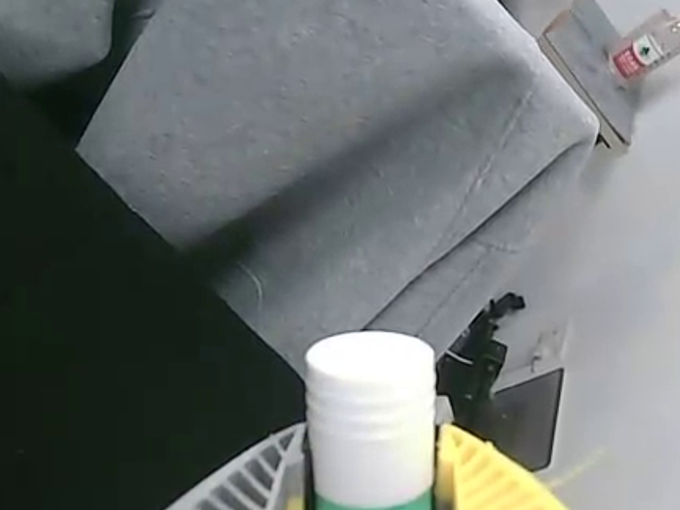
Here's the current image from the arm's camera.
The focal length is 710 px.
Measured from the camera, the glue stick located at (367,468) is 11.2 centimeters away.
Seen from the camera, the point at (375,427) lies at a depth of 11.1 centimeters.
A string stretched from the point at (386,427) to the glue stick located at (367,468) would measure 0.7 centimeters.
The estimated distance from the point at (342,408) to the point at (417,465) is 1.7 centimeters.
